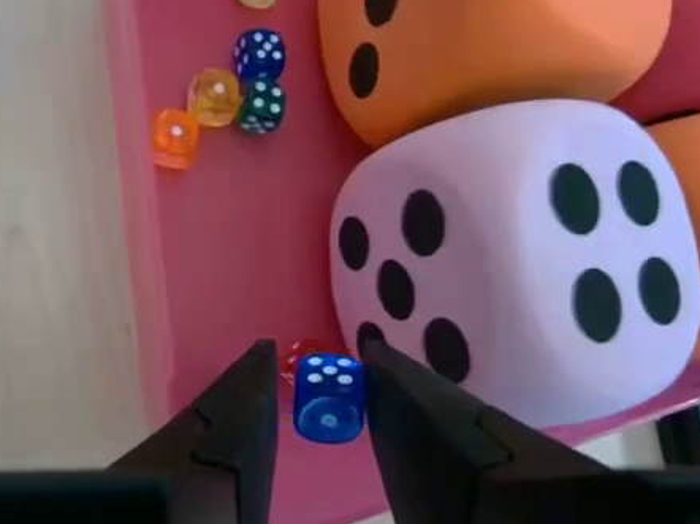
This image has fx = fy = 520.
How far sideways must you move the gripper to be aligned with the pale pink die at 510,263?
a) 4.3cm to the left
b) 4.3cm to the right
b

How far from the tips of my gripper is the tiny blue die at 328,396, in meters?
0.010m

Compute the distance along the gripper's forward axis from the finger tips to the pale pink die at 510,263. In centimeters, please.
1.6cm

